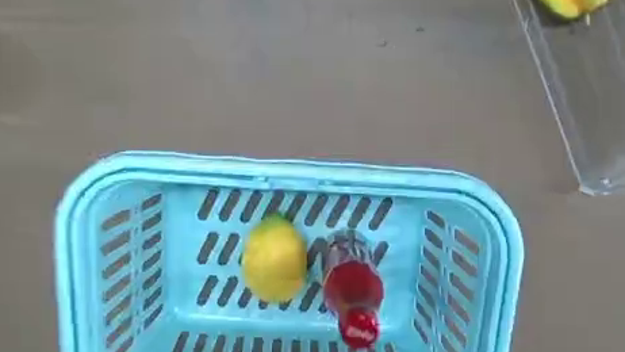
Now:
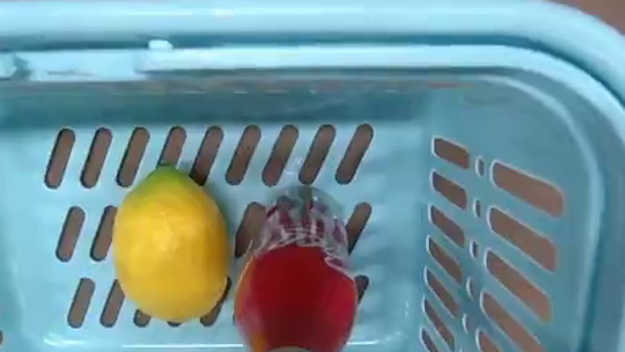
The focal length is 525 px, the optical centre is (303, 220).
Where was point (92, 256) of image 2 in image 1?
[219, 262]
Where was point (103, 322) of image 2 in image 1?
[219, 303]
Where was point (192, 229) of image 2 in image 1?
[291, 248]
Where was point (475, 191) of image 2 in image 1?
[445, 240]
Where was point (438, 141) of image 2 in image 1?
[429, 212]
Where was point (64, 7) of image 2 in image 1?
[296, 168]
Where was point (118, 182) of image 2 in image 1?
[241, 219]
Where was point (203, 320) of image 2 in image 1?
[282, 305]
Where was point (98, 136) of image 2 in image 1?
[232, 193]
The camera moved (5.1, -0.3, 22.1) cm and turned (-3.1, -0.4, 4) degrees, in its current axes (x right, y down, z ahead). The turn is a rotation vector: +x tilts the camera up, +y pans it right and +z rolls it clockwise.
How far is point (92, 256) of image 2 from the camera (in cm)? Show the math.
Match in image 1: (219, 262)
Lens distortion: small
Corrected for the turn = (219, 262) rotated by (3.1, 0.4, -4) degrees = (225, 239)
Parallax in x = 225 − 92 = 133 px
Pixels from centre = 225 − 303 = -78 px
Depth = (focal length × move right − pixels from centre × move ahead) / parallax = (525 × 5.1 − (-78) × 22.1) / 133 = (2677.5 − (-1723.8)) / 133 = 4401.3 / 133 = 33.1 cm
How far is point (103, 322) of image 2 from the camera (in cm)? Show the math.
Match in image 1: (219, 303)
Lens distortion: small
Corrected for the turn = (219, 303) rotated by (3.1, 0.4, -4) degrees = (228, 280)
Parallax in x = 228 − 103 = 125 px
Pixels from centre = 228 − 303 = -75 px
Depth = (focal length × move right − pixels from centre × move ahead) / parallax = (525 × 5.1 − (-75) × 22.1) / 125 = (2677.5 − (-1657.5)) / 125 = 4335 / 125 = 34.7 cm
